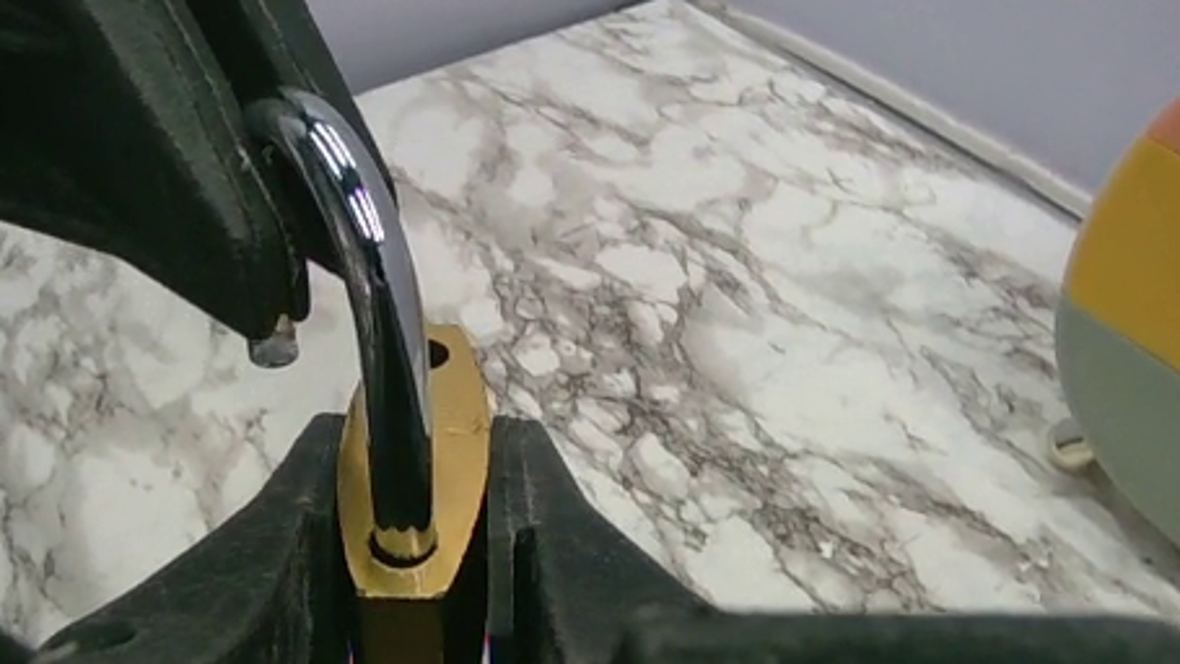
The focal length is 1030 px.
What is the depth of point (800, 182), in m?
0.66
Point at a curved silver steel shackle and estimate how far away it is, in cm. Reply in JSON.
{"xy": [299, 123], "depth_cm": 10.1}
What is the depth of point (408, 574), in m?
0.09
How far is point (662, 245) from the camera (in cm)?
61.4
